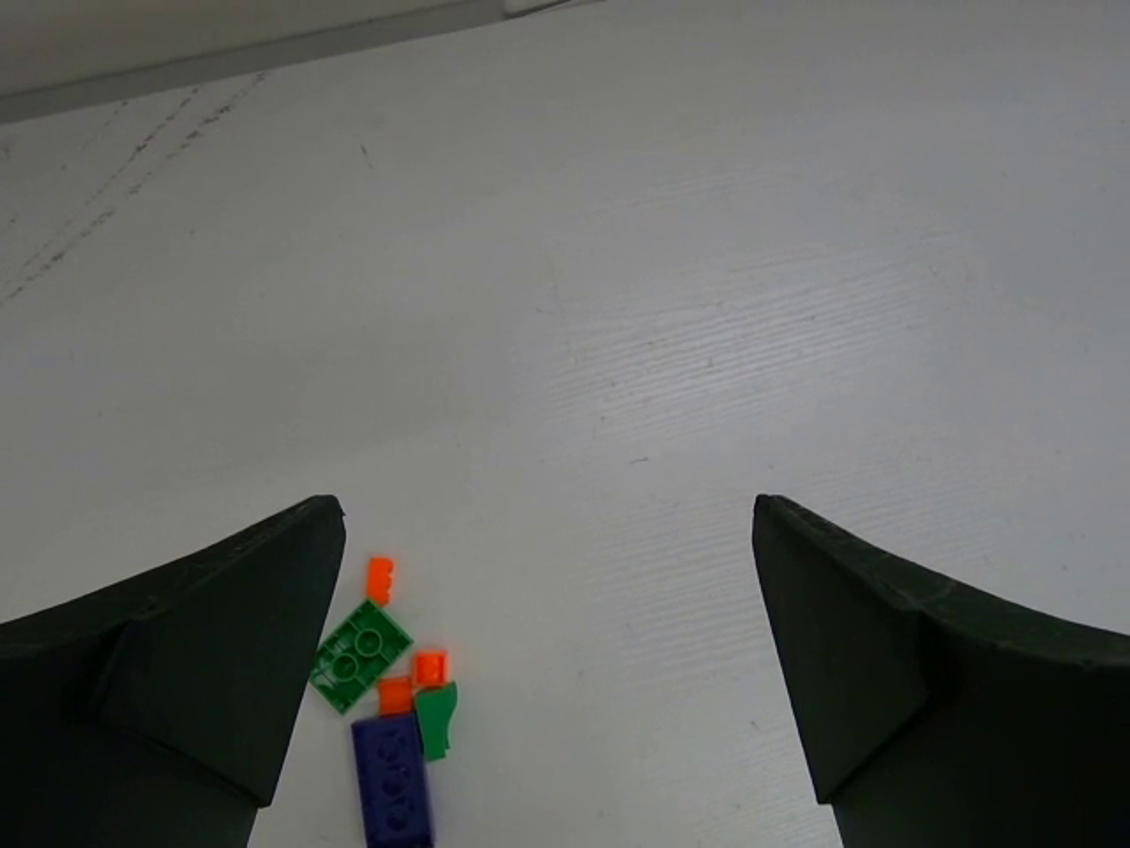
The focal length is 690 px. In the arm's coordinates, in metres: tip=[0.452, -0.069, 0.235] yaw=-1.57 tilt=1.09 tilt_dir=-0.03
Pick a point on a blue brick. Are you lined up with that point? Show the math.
Blue brick: at (398, 778)
Where the gripper would land if it went straight down: (541, 548)
Offset right in the picture ~ -0.070 m
Offset up in the picture ~ -0.111 m
Picture right, in the arm's axes = (cos(yaw), sin(yaw)) = (cos(-1.57), sin(-1.57)) = (0.001, -1.000)
Picture up, in the arm's axes = (-sin(yaw), cos(yaw)) = (1.000, 0.001)
Move = offset right * picture right + offset up * picture up = -0.070 * (0.001, -1.000) + (-0.111) * (1.000, 0.001) = (-0.111, 0.070) m
Target = tip + move = (0.452, -0.069) + (-0.111, 0.070) = (0.341, 0.001) m
Distance to move = sqrt((-0.111)**2 + 0.070**2) = 0.131 m
Lined up (within 0.02 m)? 0.131 >= 0.02, so no
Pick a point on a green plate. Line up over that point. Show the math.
Green plate: at (362, 652)
Where the gripper would land if it went straight down: (541, 548)
Offset right in the picture ~ -0.086 m
Offset up in the picture ~ -0.050 m
Picture right, in the arm's axes = (cos(yaw), sin(yaw)) = (cos(-1.57), sin(-1.57)) = (0.001, -1.000)
Picture up, in the arm's axes = (-sin(yaw), cos(yaw)) = (1.000, 0.001)
Move = offset right * picture right + offset up * picture up = -0.086 * (0.001, -1.000) + (-0.050) * (1.000, 0.001) = (-0.050, 0.086) m
Target = tip + move = (0.452, -0.069) + (-0.050, 0.086) = (0.402, 0.017) m
Distance to move = sqrt((-0.050)**2 + 0.086**2) = 0.099 m
Lined up to begin with (within 0.02 m)? 0.099 >= 0.02, so no
